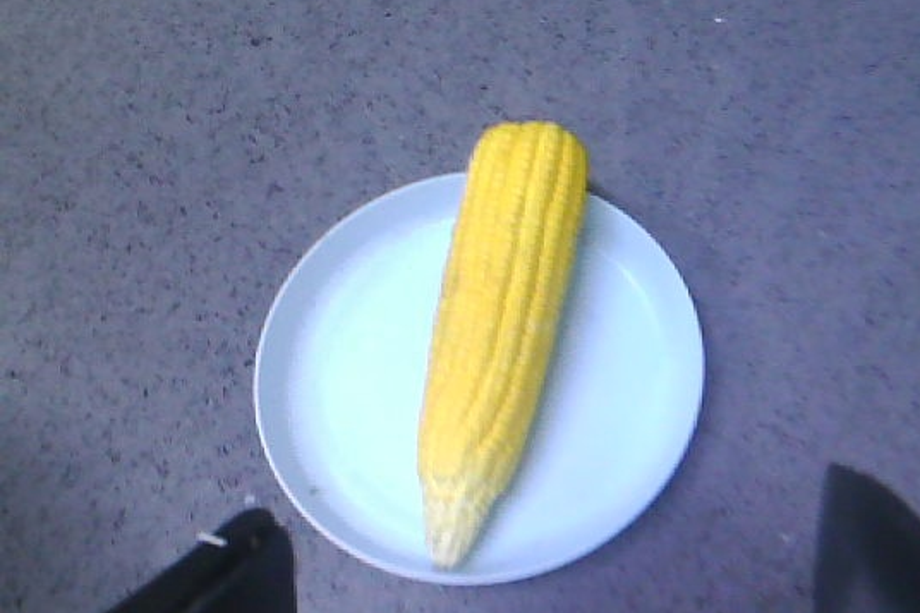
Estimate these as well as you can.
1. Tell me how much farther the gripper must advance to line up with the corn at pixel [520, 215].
Roughly 22.2 centimeters ahead of the tips.
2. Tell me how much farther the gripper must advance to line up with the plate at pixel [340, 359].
Roughly 23.5 centimeters ahead of the tips.
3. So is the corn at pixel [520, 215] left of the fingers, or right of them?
Left, judging by the image.
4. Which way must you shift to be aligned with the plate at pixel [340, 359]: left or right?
Left, judging by the image.
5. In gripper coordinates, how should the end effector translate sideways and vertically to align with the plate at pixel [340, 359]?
Move the gripper 9.1 centimeters to the left and 6.7 centimeters down.
